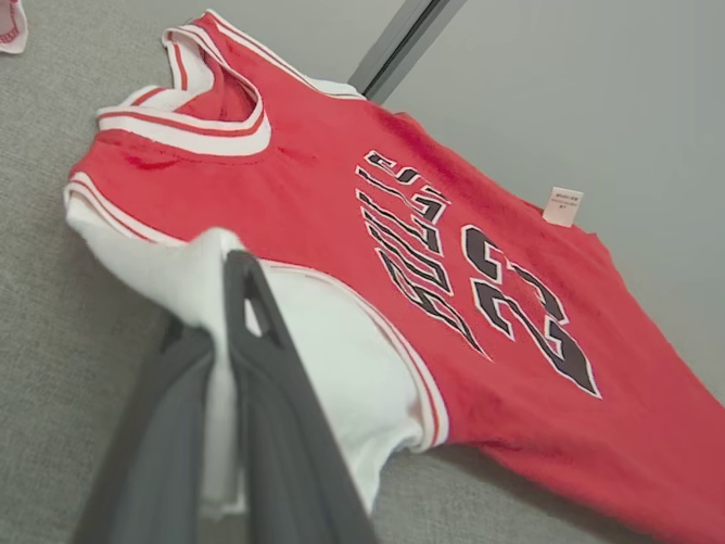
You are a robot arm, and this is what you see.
- From the camera, how far is point (352, 334)?
a. 8.3 centimetres
b. 17.9 centimetres
c. 3.8 centimetres
d. 1.8 centimetres
- b
- How far is point (574, 103) from where the picture was taken?
a. 51.9 centimetres
b. 82.4 centimetres
- b
- For point (446, 116) and point (8, 32), which is farther from the camera?
a. point (8, 32)
b. point (446, 116)
- b
- Between point (8, 32) and point (574, 103), how far is it?
a. 77.8 centimetres
b. 151.4 centimetres
- a
- Check: point (26, 84) nearer than 50 centimetres to camera?
a. Yes
b. No
- a
- In this picture, how far from the camera is point (187, 181)?
a. 22.3 centimetres
b. 47.6 centimetres
- a
- Please determine how far apart point (446, 116) and point (187, 181) are.
a. 110.5 centimetres
b. 64.6 centimetres
c. 189.0 centimetres
d. 323.1 centimetres
- b
